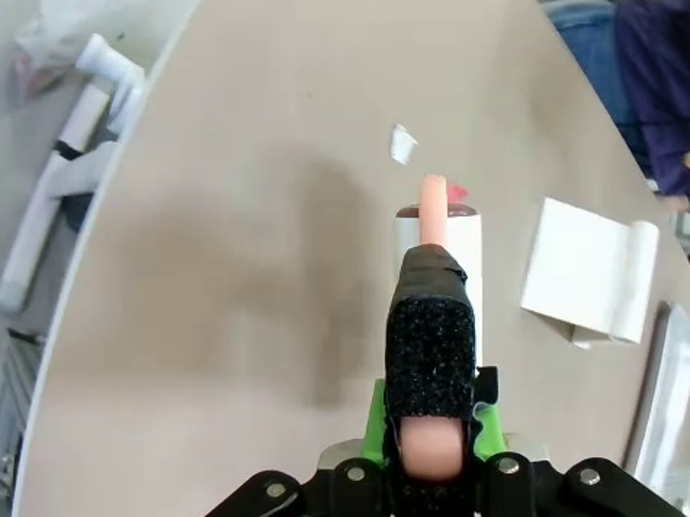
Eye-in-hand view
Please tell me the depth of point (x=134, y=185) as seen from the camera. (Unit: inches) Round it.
The estimated depth of point (x=134, y=185) from the camera is 8in.

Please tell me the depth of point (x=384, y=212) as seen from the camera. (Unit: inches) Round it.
The estimated depth of point (x=384, y=212) from the camera is 12in.

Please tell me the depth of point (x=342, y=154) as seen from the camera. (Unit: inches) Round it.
The estimated depth of point (x=342, y=154) from the camera is 11in.

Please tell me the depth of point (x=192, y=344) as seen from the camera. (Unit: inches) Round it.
The estimated depth of point (x=192, y=344) from the camera is 9in.

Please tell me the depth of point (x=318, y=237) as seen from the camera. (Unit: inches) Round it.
The estimated depth of point (x=318, y=237) from the camera is 11in.

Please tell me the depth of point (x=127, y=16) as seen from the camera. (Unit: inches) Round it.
The estimated depth of point (x=127, y=16) from the camera is 33in.

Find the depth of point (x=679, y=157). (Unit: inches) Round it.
The distance between the lens and point (x=679, y=157) is 27in.

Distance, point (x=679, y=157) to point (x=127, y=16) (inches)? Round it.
The segment joining point (x=679, y=157) and point (x=127, y=16) has a length of 38in.

